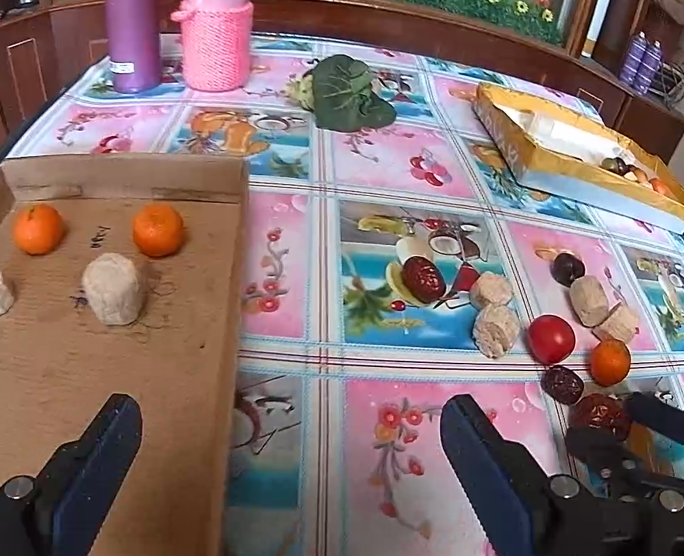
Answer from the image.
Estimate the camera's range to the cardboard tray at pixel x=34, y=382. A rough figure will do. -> 17 centimetres.
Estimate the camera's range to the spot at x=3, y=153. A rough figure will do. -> 29 centimetres.
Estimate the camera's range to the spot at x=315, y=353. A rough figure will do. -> 22 centimetres.
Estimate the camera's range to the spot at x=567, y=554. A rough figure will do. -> 6 centimetres.
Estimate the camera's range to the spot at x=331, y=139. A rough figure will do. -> 38 centimetres.
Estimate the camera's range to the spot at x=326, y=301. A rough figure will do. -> 25 centimetres.
